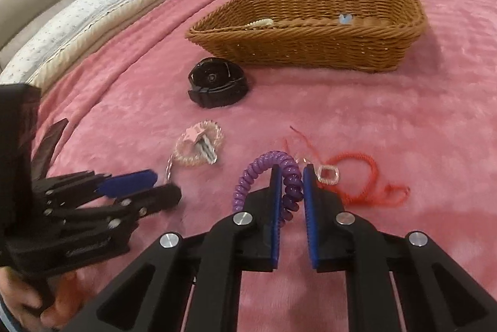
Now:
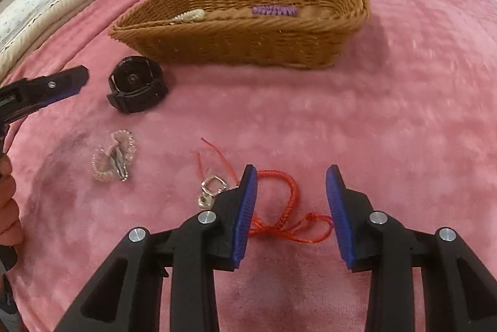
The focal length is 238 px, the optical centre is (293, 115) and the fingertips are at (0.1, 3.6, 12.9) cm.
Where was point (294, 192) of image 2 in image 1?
[373, 169]
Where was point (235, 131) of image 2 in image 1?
[318, 122]
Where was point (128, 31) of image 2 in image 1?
[207, 34]
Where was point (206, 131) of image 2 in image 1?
[291, 122]
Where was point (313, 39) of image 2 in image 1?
[383, 44]
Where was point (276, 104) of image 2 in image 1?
[352, 101]
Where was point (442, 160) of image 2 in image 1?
[491, 146]
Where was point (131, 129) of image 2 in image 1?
[216, 121]
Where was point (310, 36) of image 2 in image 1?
[381, 42]
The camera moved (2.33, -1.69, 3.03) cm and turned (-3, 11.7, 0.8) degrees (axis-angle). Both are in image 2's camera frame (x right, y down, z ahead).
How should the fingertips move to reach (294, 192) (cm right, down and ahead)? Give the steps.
Same point in image 1: (373, 169)
Lens distortion: small
Without the rotation = (373, 169) rotated by (3, -11.7, -0.8) degrees = (322, 153)
Shift in y = 153 - 192 = -39 px
Pixels from centre = 153 - 115 = 38 px
Depth = (focal length * move down - pixels from centre * move ahead) / shift = (238 * (-1.69) - 38 * 3.03) / (-39) = (-402.22 - 115.14) / (-39) = -517.36 / (-39) = 13.3 cm
Right of the camera ~ 0.1 cm
Down from the camera ~ 4.5 cm
Offset = (right, down, depth) - fingertips = (0.1, 4.5, 13.3) - (0.1, 3.6, 12.9) = (0.0, 0.9, 0.4) cm
If I closed now, would that point be between the fingertips? yes
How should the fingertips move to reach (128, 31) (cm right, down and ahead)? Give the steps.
Same point in image 1: (207, 34)
Lens distortion: too large to triangulate
Depth ~ 18.8 cm
Right of the camera ~ -16.9 cm
Down from the camera ~ -8.7 cm
Offset = (right, down, depth) - fingertips = (-16.9, -8.7, 18.8) - (0.1, 3.6, 12.9) = (-17.0, -12.3, 5.9) cm
If I closed now, would that point be between the fingertips? no
